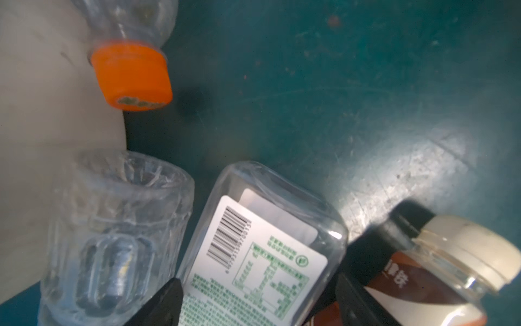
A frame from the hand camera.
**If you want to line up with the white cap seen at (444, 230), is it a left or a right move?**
right

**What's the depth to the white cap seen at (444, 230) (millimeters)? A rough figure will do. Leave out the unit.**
90

